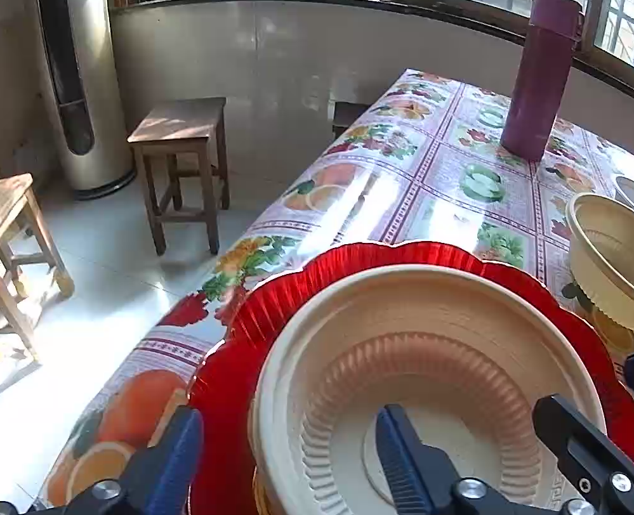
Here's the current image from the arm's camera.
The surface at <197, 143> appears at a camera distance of 108 centimetres.
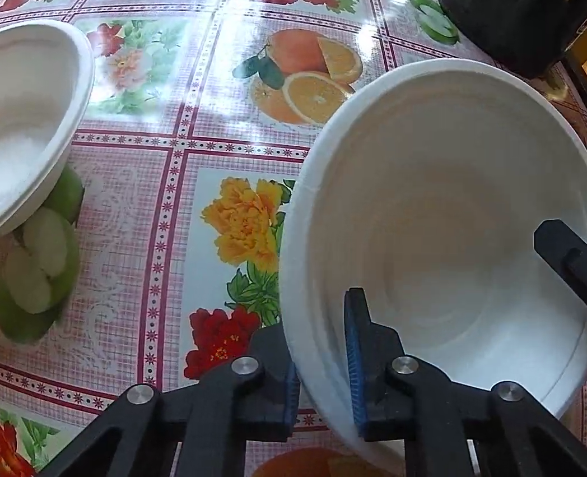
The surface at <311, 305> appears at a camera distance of 9 centimetres.
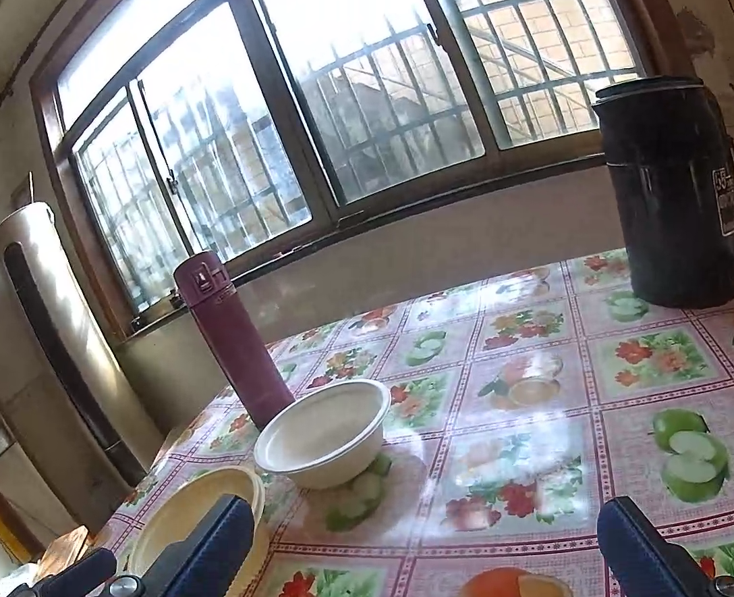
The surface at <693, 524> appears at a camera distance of 15 centimetres.
